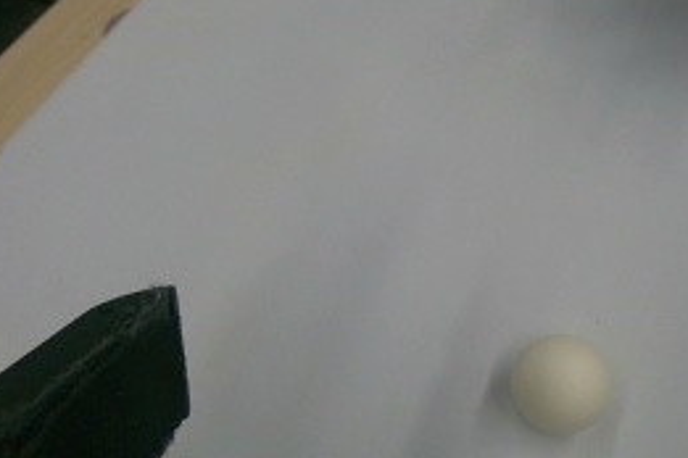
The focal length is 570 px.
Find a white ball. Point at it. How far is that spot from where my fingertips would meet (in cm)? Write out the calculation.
Where the fingertips would meet: pixel (462, 306), depth ≈ 11.4 cm
White ball: pixel (562, 385), depth ≈ 22.3 cm
Forward = object depth − fingertip depth = 22.3 − 11.4 = 10.9 cm
Right of the fingertips ≈ 4.8 cm
Down from the fingertips ≈ 3.8 cm
Total distance = √(forward² + right² + down²) = √(10.9² + 4.8² + 3.8²) = 12.5 cm
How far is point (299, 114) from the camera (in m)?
0.362
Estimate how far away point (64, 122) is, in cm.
37.6
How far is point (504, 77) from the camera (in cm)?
36.4
